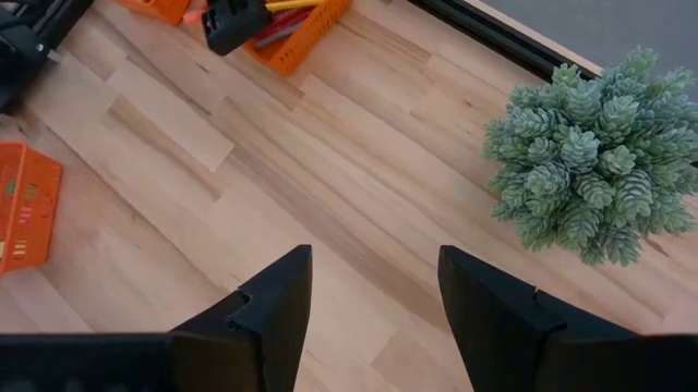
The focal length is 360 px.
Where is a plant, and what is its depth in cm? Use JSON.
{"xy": [592, 142], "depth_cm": 21.2}
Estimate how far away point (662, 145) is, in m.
0.207
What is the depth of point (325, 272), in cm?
37.3
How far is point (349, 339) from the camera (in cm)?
35.8
